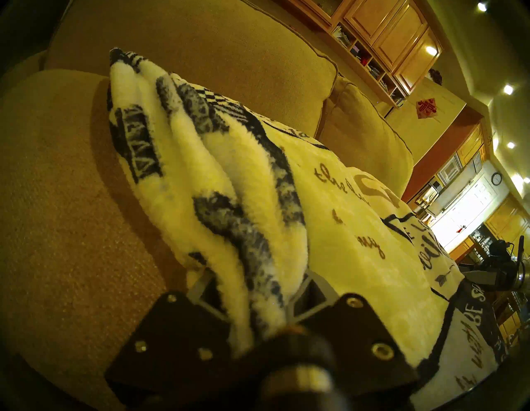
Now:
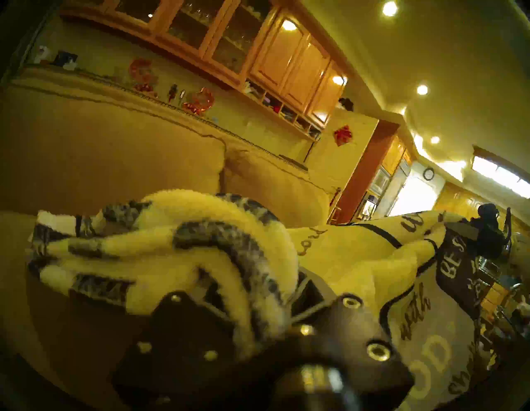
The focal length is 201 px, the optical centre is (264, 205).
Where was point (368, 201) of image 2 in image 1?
[432, 187]
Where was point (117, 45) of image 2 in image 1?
out of view
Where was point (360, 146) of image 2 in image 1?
[442, 124]
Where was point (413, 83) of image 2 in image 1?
[502, 79]
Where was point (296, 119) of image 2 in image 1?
[382, 77]
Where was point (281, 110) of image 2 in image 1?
[368, 64]
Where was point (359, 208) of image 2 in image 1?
[421, 192]
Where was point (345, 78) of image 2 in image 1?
[439, 49]
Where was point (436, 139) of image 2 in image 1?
[512, 145]
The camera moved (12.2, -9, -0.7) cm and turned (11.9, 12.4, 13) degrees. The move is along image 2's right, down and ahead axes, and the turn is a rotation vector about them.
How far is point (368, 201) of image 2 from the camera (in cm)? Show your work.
Match in image 1: (432, 187)
Lens distortion: too large to triangulate
Depth by eye ≈ 366.9 cm
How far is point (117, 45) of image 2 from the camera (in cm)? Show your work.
Match in image 1: out of view, so can't triangulate
Depth by eye ≈ 130.5 cm
